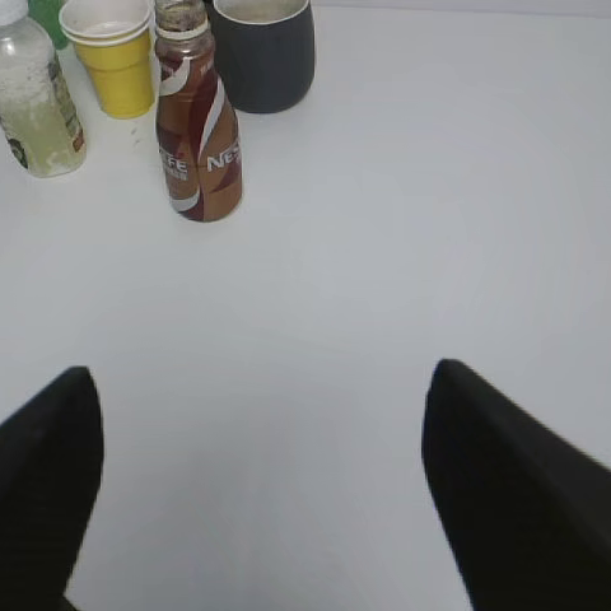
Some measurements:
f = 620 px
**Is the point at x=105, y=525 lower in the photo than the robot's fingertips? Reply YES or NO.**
YES

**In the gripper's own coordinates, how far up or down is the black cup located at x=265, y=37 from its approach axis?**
up by 1.8 inches

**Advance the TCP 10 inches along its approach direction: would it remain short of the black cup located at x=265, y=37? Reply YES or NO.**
YES

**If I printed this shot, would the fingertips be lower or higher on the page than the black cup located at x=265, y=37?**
lower

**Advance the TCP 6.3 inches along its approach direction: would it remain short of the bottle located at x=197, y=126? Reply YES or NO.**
YES

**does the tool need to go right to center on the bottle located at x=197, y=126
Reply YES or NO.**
NO

